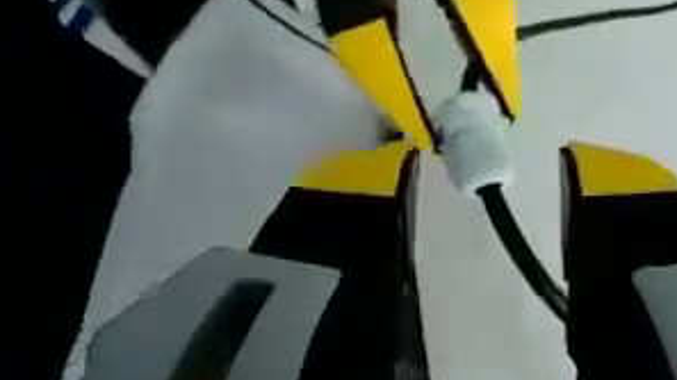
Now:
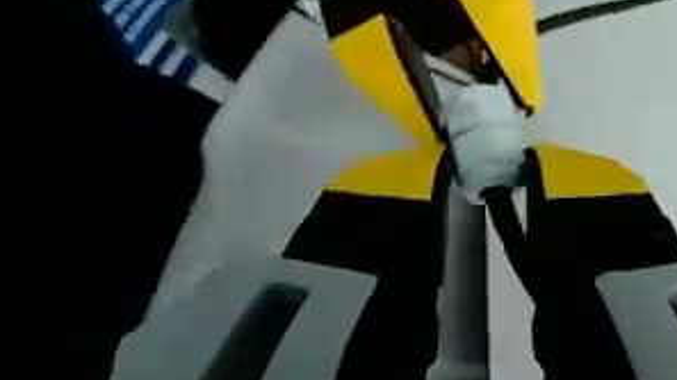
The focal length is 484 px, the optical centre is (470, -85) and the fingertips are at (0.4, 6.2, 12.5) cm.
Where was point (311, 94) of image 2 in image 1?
[243, 76]
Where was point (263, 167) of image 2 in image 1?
[194, 150]
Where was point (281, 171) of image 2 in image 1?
[213, 156]
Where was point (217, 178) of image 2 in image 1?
[147, 157]
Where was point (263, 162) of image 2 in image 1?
[194, 145]
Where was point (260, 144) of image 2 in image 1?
[191, 126]
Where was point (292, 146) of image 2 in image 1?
[224, 130]
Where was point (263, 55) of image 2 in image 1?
[193, 29]
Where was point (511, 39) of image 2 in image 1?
[501, 55]
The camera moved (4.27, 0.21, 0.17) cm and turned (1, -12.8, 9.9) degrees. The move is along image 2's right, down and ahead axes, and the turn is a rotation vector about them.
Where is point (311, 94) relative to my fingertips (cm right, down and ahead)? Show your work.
Match in image 1: (243, 76)
Lens distortion: too large to triangulate
Estimated depth ≈ 33.6 cm
Right of the camera ≈ -12.1 cm
Down from the camera ≈ 13.6 cm
From the fingertips = (right, down, depth) - fingertips = (-12.1, 13.6, 33.6) - (0.4, 6.2, 12.5) = (-12.5, 7.4, 21.1) cm
If I closed now, would that point be between the fingertips? no
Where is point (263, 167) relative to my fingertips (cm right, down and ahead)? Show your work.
Match in image 1: (194, 150)
Lens distortion: too large to triangulate
Estimated depth ≈ 27.2 cm
Right of the camera ≈ -14.0 cm
Down from the camera ≈ 17.0 cm
From the fingertips = (right, down, depth) - fingertips = (-14.0, 17.0, 27.2) - (0.4, 6.2, 12.5) = (-14.4, 10.8, 14.7) cm
If I closed now, would that point be between the fingertips? no
